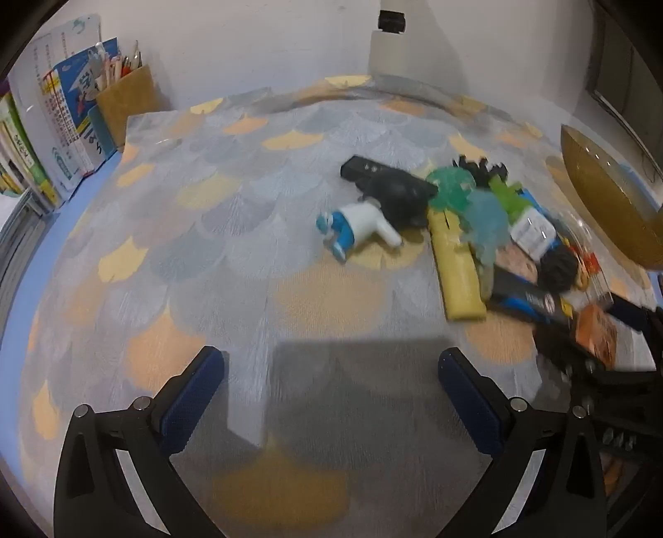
Which one is farther, camera-wise: the surface at (402, 435) or the surface at (146, 284)?
a) the surface at (402, 435)
b) the surface at (146, 284)
b)
How far does the camera sit from the surface at (238, 183)?
a) 18.9 cm
b) 89.3 cm
c) 8.7 cm
d) 41.0 cm
a)
How far is the surface at (402, 435) to the surface at (349, 170)?
a) 17.6 cm
b) 6.8 cm
c) 10.9 cm
d) 28.2 cm
a)
Say how far the surface at (349, 390) is from the surface at (146, 284).
a) 14.5 cm
b) 23.8 cm
a)
What depth would a depth sensor at the camera report for the surface at (349, 170)?
a) 11.6 cm
b) 7.4 cm
c) 28.4 cm
d) 18.1 cm
d)
